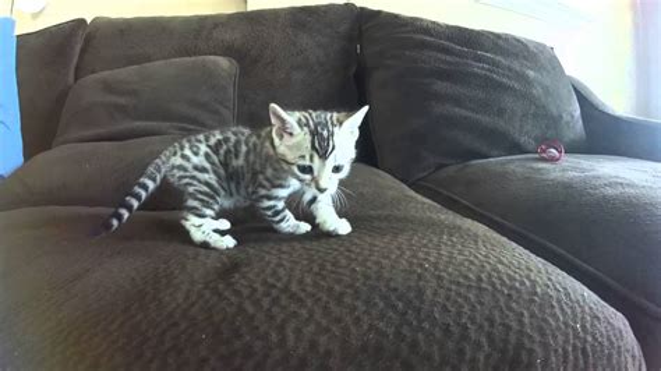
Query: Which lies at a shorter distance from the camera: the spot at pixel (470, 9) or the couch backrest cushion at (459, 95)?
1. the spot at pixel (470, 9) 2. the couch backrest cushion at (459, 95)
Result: 2. the couch backrest cushion at (459, 95)
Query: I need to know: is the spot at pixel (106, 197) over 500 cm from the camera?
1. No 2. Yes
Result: 1. No
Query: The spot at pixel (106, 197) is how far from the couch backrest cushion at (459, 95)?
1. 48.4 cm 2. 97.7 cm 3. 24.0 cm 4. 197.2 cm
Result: 2. 97.7 cm
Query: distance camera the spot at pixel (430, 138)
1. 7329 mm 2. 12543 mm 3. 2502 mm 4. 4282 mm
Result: 3. 2502 mm
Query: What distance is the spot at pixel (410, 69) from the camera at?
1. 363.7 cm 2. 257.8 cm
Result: 2. 257.8 cm
